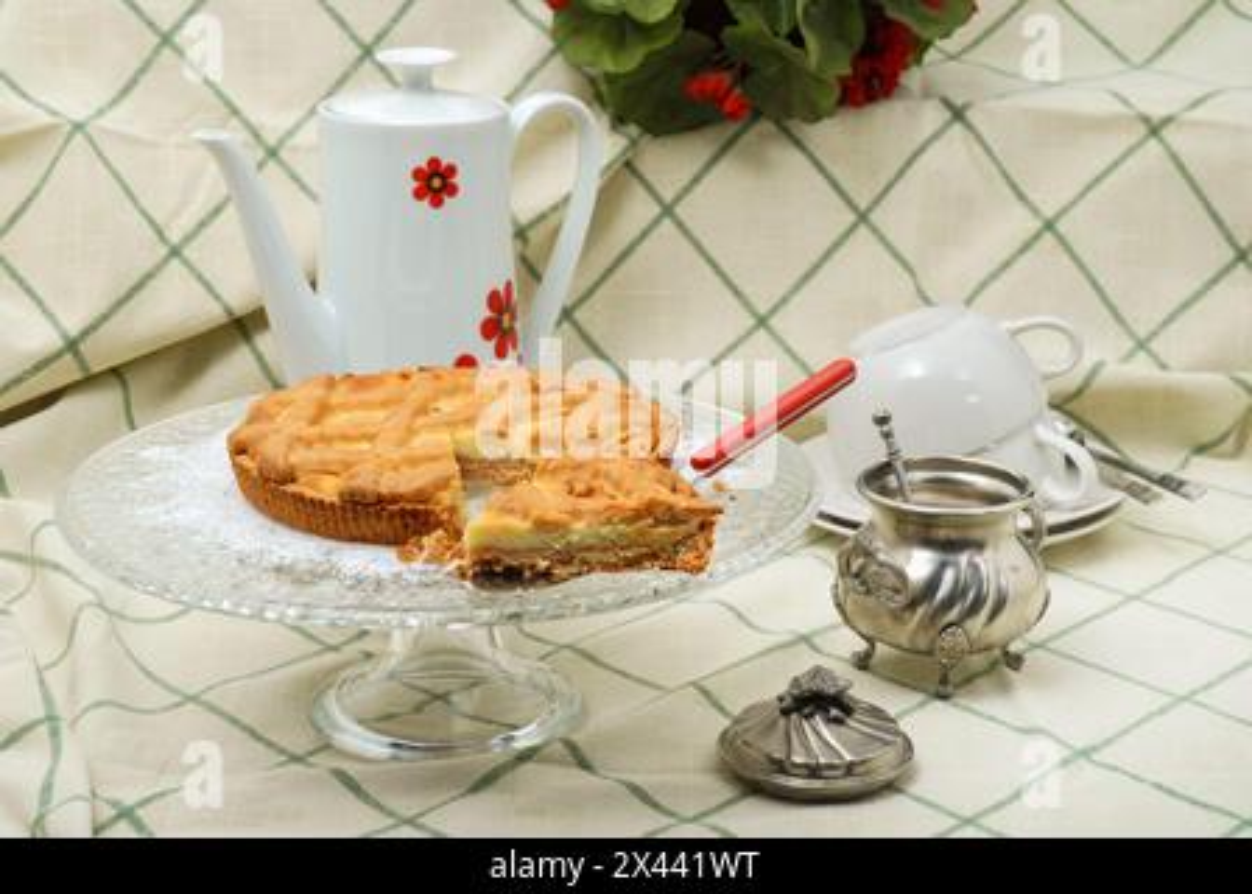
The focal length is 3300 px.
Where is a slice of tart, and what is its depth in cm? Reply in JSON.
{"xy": [591, 523], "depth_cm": 130.1}
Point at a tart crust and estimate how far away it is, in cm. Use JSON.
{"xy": [437, 448], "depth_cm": 135.6}
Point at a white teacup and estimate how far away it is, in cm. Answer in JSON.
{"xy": [962, 398], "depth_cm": 154.4}
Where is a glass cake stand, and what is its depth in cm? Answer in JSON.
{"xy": [364, 585], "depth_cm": 127.7}
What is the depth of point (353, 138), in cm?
152.2
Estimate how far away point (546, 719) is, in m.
1.393
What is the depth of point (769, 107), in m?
1.706
